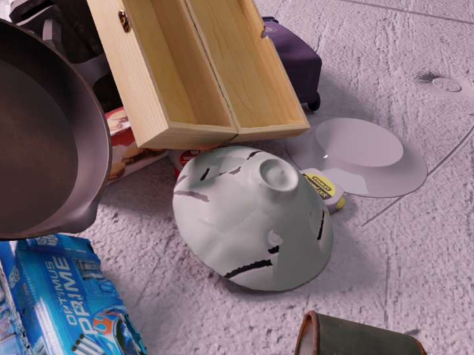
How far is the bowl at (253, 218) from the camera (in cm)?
58.2
